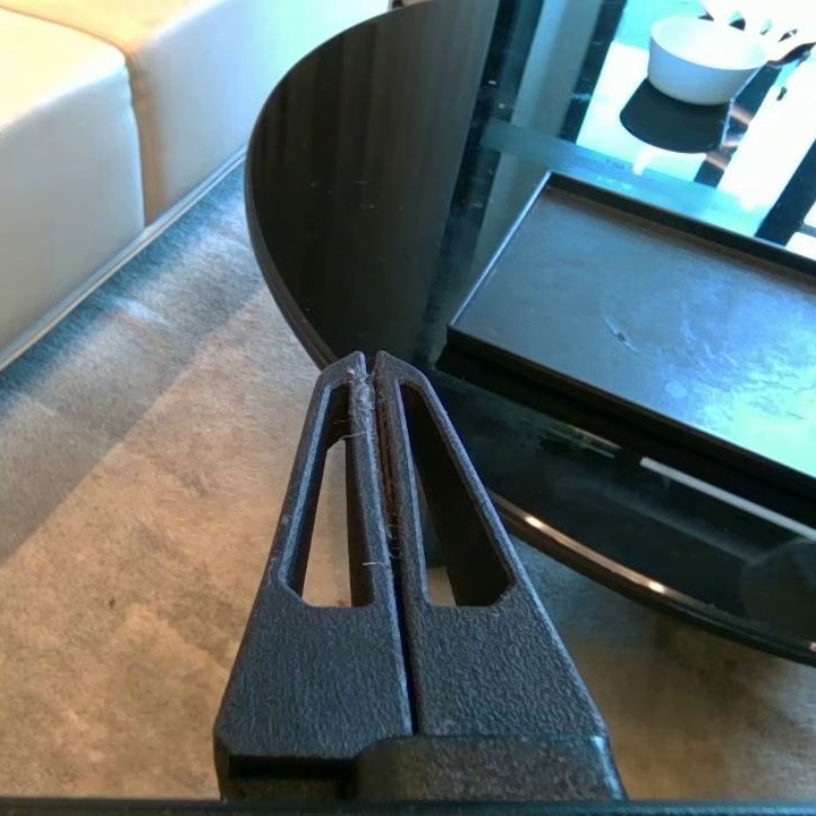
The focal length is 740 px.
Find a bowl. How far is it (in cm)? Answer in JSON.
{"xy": [706, 58], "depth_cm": 82.7}
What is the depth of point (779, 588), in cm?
40.5
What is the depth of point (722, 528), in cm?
42.8
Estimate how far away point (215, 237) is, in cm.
133.8
